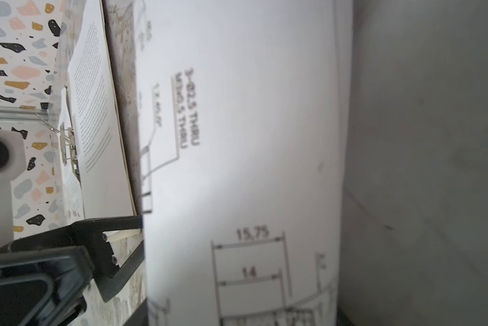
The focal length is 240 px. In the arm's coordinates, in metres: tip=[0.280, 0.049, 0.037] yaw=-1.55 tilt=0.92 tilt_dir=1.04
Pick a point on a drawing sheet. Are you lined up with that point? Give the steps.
Drawing sheet: at (241, 99)
Where the gripper would land if it went straight down: (274, 280)
Offset right in the image ≈ 0.027 m, after correcting for the viewing angle (in raw pixels, the point is left of the landing spot)
Offset up in the image ≈ 0.066 m
Image right, in the arm's axes = (cos(yaw), sin(yaw)) = (cos(-1.55), sin(-1.55)) = (0.021, -1.000)
Image up, in the arm's axes = (-sin(yaw), cos(yaw)) = (1.000, 0.021)
Move = offset right × image right + offset up × image up = 0.027 × (0.021, -1.000) + 0.066 × (1.000, 0.021) = (0.067, -0.026) m
Goal = tip + move = (0.280, 0.049) + (0.067, -0.026) = (0.347, 0.023) m
Distance to move = √(0.067² + (-0.026)²) = 0.072 m
Lined up (within 0.02 m)? 0.072 ≥ 0.02, so no
